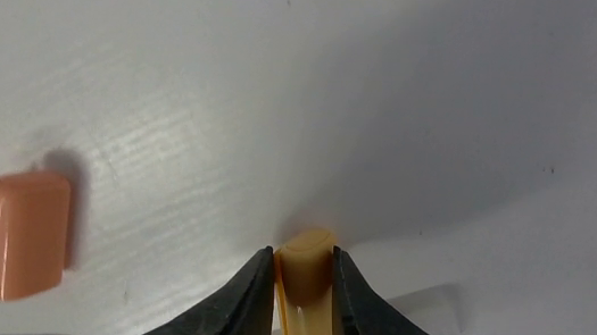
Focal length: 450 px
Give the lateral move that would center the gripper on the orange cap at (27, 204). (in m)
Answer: left by 0.082
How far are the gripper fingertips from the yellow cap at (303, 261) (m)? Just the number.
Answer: 0.009
